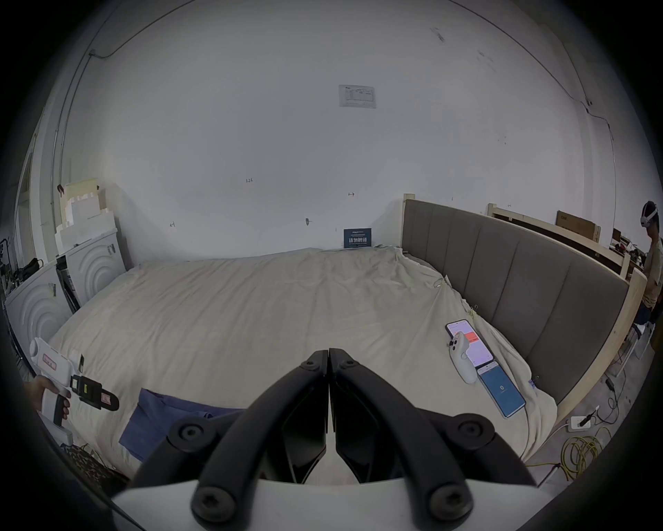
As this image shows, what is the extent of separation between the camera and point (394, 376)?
1.226 ft

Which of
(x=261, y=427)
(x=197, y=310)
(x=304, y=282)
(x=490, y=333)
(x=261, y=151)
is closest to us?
(x=261, y=427)

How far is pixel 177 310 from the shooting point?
58.3 cm

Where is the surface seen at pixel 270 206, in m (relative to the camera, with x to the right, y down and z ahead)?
(-0.372, -0.361, 1.122)

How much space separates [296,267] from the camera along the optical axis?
952mm

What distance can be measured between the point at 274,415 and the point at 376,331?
500mm

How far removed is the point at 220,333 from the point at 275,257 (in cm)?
65.2

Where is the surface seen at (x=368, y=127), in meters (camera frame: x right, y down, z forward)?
(0.220, -0.834, 0.979)

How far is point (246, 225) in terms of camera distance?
1.147m

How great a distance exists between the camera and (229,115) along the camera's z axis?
863mm

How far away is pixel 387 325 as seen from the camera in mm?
525

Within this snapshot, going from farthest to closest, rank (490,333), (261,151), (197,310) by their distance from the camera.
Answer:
(261,151) → (197,310) → (490,333)

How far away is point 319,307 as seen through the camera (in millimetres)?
631

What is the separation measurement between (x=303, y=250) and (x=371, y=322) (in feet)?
2.538

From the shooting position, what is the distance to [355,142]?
1.015m

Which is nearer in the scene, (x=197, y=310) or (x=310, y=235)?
(x=197, y=310)

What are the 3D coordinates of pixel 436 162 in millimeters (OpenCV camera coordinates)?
(701, -692, 1077)

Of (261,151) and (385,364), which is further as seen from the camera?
(261,151)

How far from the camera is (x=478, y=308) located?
1.623 ft

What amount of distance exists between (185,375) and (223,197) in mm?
1051

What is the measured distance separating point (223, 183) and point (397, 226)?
1152 mm

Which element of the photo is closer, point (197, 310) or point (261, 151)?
point (197, 310)

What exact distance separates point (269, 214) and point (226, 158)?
0.460 metres
